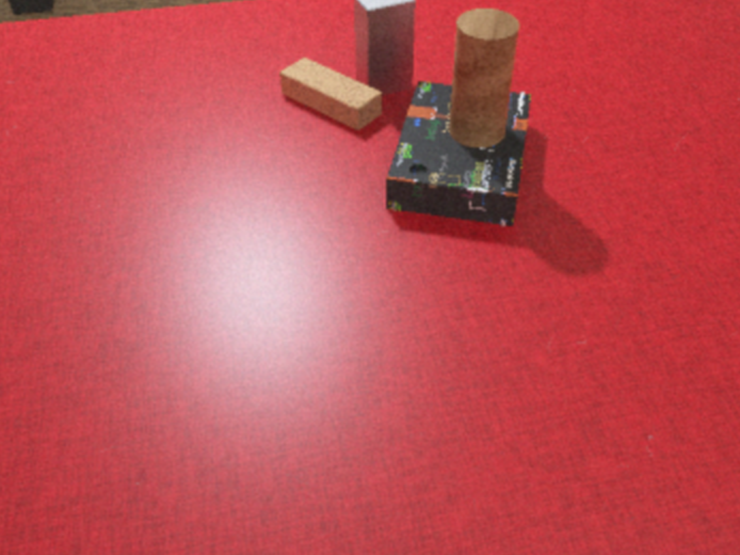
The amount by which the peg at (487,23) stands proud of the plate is 6.5cm.
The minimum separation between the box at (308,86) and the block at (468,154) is 2.0cm.
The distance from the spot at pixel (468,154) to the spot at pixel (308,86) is 11.9cm.
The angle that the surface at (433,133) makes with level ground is 0 deg.
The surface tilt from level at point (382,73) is 90 deg.
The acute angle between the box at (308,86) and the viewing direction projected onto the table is 50 deg.
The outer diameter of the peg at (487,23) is 3.1cm.
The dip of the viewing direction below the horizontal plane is 47 deg.
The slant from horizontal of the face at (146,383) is 0 deg.
